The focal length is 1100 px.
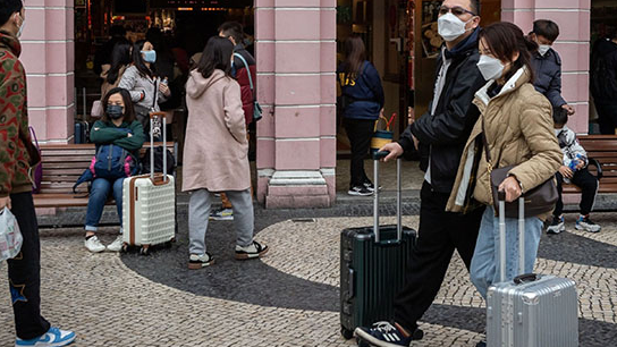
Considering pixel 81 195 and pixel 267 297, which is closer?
pixel 267 297

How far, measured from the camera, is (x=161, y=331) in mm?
6481

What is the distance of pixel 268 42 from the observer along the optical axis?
11292 millimetres

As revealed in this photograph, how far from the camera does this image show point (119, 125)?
8.97m

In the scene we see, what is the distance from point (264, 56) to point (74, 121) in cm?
213

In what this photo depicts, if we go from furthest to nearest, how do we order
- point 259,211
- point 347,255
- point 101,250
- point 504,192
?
point 259,211 → point 101,250 → point 347,255 → point 504,192

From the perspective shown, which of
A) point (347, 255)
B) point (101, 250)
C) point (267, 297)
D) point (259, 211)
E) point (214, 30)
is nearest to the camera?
point (347, 255)

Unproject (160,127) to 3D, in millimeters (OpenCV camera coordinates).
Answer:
(-1279, -399, 9540)

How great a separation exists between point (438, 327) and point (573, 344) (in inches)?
62.3

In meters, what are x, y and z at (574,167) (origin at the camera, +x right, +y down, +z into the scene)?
(2.30, -0.05, 9.40)

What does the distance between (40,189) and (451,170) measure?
17.9 ft

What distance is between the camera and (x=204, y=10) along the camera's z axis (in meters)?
16.1

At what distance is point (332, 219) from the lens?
10.4 m

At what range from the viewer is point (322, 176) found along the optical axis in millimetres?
11313

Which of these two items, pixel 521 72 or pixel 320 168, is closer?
pixel 521 72

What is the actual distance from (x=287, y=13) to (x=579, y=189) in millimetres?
3422

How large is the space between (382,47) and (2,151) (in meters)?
10.6

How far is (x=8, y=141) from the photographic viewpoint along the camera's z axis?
5671mm

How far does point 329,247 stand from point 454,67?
3.65 m

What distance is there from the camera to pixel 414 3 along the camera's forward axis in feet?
47.9

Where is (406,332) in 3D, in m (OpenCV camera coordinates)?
(0.51, 0.83, 5.70)

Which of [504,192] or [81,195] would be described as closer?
[504,192]

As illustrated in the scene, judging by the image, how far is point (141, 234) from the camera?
8.63 meters
